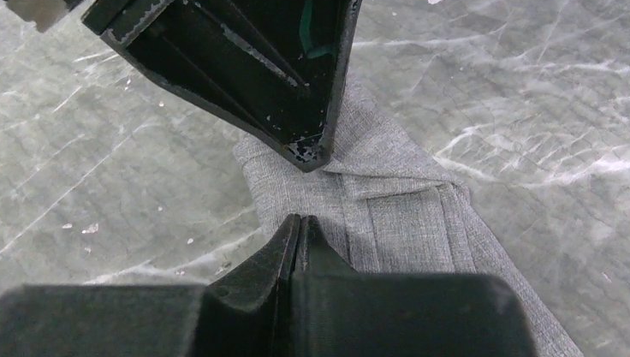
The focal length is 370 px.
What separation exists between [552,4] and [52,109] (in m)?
0.285

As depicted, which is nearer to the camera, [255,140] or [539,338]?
[539,338]

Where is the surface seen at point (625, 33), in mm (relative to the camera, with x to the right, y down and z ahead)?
(166, -78, 196)

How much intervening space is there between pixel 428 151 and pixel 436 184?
0.029 meters

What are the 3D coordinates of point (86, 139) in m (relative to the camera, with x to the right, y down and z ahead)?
(-0.121, -0.021, 0.195)

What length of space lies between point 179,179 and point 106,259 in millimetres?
49

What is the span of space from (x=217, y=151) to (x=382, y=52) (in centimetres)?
10.3

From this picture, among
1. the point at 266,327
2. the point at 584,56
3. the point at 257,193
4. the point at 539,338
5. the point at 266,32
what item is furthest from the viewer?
the point at 584,56

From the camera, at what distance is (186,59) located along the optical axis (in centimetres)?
10.2

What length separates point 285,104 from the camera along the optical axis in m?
0.118

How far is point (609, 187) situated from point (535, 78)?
0.210 feet

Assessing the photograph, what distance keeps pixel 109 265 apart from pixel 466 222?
15.9 centimetres

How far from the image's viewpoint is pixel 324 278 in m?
0.034

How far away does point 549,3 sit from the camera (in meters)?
0.207

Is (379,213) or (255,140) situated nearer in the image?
(379,213)

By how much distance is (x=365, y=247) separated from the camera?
0.491 ft

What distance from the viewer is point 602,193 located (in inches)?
6.52

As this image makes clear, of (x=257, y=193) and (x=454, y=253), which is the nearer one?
(x=454, y=253)

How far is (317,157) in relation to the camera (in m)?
0.137

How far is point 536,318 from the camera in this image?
138 mm

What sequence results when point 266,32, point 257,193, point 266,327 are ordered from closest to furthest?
point 266,327 < point 266,32 < point 257,193

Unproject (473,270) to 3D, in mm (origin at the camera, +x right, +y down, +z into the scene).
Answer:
(62, 36, 143)

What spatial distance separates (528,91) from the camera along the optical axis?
0.187 meters
